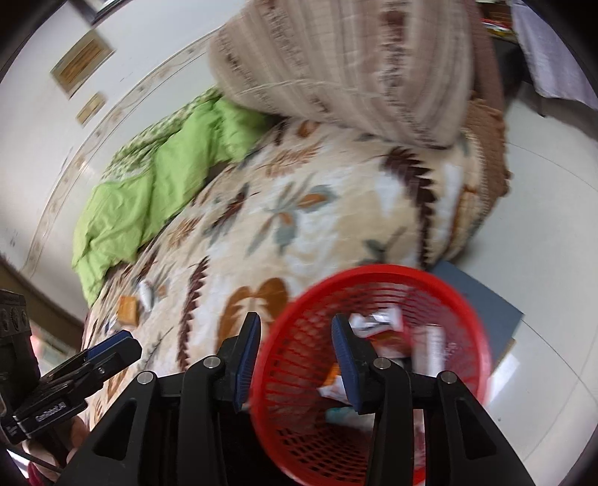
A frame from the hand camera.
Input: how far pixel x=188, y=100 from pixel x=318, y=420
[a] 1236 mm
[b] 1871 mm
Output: [a]
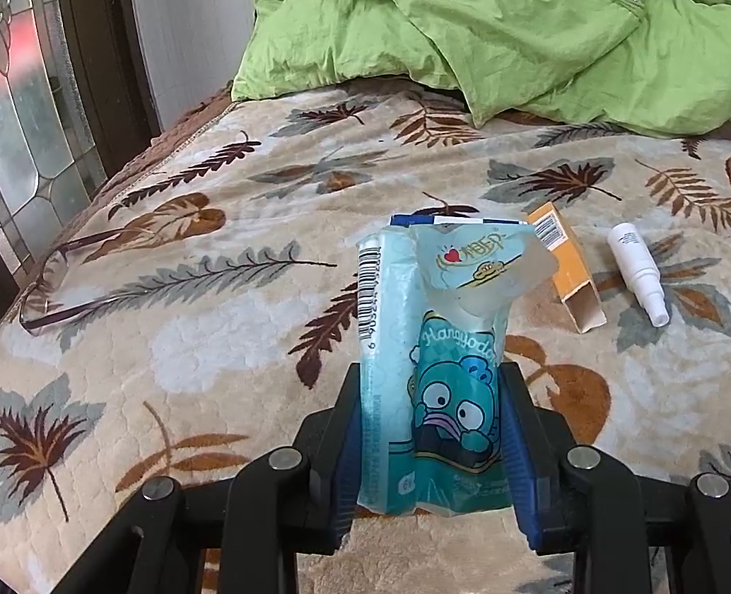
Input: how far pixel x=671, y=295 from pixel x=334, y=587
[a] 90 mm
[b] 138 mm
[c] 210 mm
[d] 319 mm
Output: [d]
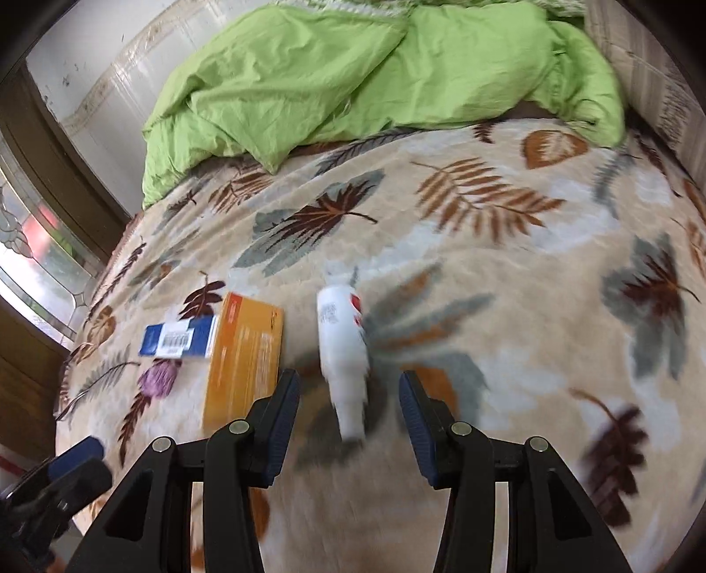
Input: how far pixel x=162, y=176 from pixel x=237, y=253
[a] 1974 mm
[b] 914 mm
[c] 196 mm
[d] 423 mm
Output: [d]
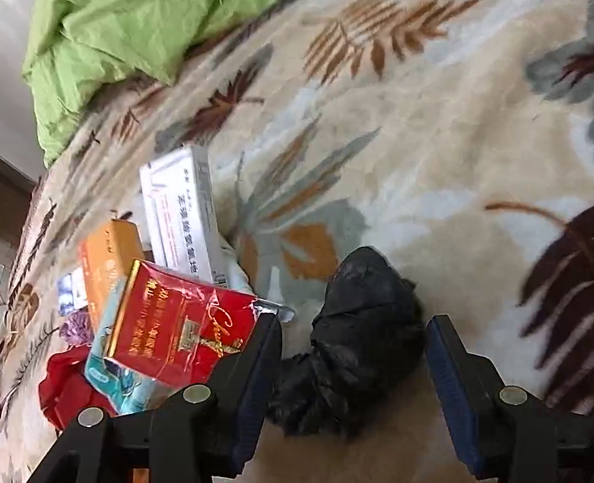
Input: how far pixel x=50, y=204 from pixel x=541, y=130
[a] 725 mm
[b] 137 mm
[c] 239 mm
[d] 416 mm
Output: [a]
